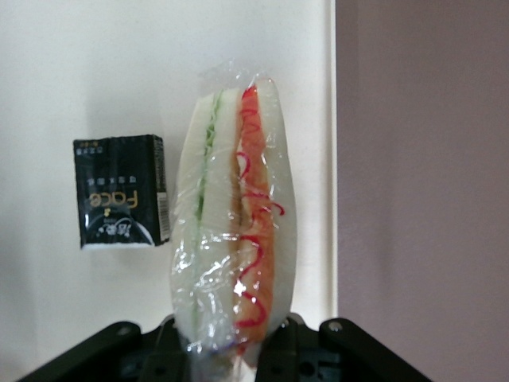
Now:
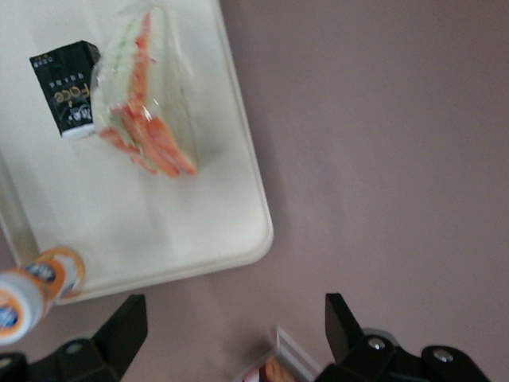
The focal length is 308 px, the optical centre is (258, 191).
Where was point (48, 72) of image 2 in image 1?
[92, 164]
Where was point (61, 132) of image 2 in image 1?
[83, 244]
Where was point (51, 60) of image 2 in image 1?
[100, 150]
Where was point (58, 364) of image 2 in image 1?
on the gripper
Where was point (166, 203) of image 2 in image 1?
hidden
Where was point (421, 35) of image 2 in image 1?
out of view
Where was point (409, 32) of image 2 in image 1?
out of view
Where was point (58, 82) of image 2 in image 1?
[100, 180]
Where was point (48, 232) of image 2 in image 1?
[20, 358]
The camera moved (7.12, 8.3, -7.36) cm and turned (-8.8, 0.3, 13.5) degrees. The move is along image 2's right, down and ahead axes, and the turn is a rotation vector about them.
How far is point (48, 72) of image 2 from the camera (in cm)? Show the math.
Same point in image 1: (92, 164)
Lens distortion: small
With the camera's turn undone = (92, 164) rotated by (8.8, -0.3, -13.5) degrees = (80, 157)
Parallax in y = 157 - 72 = 85 px
Pixels from centre = 157 - 191 = -34 px
Depth = (focal length * move down - pixels from centre * move ahead) / parallax = (308 * 8.3 - (-34) * (-7.36)) / 85 = (2556.4 - 250.24) / 85 = 2306.16 / 85 = 27.1 cm
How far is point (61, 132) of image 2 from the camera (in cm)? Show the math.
Same point in image 1: (83, 244)
Lens distortion: small
With the camera's turn undone = (83, 244) rotated by (8.8, -0.3, -13.5) degrees = (97, 235)
Parallax in y = 235 - 132 = 103 px
Pixels from centre = 235 - 191 = 44 px
Depth = (focal length * move down - pixels from centre * move ahead) / parallax = (308 * 8.3 - 44 * (-7.36)) / 103 = (2556.4 - (-323.84)) / 103 = 2880.24 / 103 = 28.0 cm
